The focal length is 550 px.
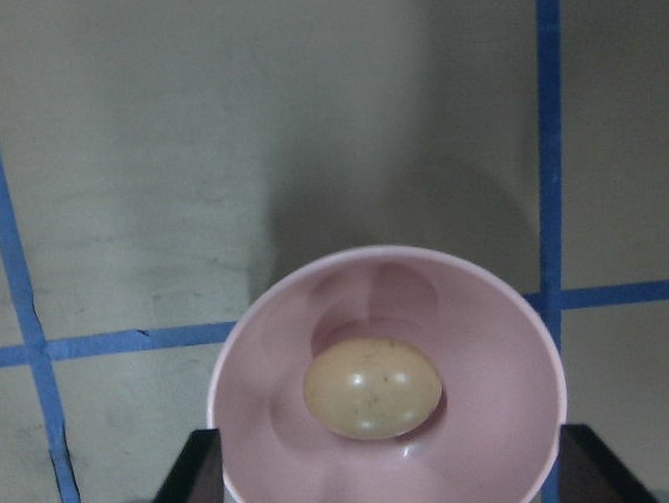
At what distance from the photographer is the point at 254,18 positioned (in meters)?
0.231

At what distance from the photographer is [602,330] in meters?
0.266

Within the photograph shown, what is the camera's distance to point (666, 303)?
0.263 metres

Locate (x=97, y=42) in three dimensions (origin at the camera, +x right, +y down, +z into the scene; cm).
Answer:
(-10.1, -8.9, 23.3)

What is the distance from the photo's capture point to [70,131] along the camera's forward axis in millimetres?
242

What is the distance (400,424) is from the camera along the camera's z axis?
226 millimetres

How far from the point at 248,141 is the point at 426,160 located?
0.080 m

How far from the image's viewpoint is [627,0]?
230 millimetres

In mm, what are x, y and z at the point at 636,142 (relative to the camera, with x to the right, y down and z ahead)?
(136, -49, 244)

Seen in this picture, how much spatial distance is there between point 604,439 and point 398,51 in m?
0.218

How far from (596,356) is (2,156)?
0.957 feet

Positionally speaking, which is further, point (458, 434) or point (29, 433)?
point (29, 433)

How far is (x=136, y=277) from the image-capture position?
258 millimetres

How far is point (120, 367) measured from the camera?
268 mm

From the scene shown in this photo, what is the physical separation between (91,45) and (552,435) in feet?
0.805

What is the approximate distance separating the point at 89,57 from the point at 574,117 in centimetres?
21.2

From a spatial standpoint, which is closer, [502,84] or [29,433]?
[502,84]

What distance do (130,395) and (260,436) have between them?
0.233 feet

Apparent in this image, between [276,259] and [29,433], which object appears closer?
[276,259]

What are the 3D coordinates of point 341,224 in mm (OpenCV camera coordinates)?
(3, -12, 252)

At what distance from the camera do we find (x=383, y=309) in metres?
0.256
